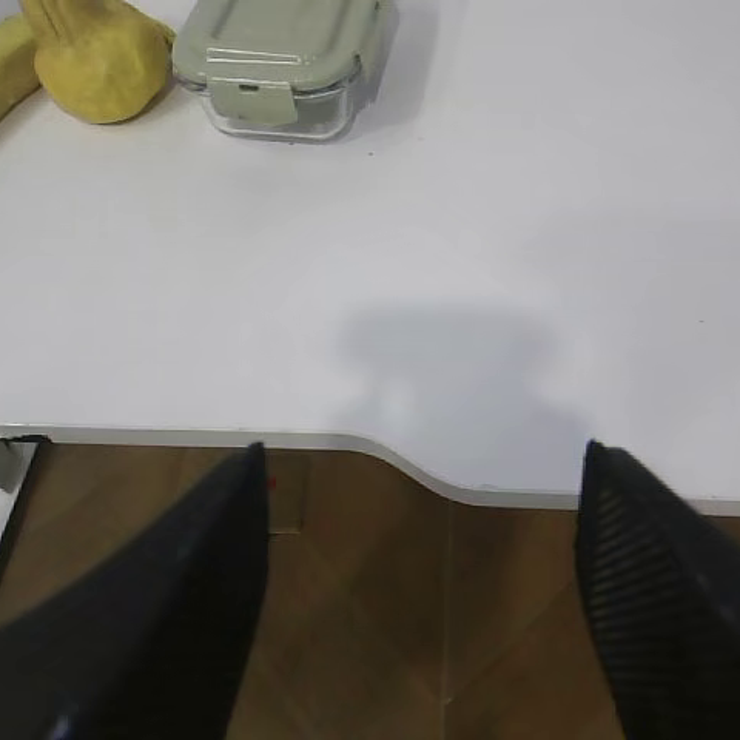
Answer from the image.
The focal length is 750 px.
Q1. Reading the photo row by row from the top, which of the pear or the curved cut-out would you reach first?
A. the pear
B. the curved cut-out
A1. A. the pear

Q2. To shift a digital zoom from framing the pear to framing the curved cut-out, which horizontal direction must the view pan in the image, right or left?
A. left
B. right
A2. B. right

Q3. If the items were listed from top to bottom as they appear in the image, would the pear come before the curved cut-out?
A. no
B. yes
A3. B. yes

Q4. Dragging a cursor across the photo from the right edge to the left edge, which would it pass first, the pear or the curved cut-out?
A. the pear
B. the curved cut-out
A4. B. the curved cut-out

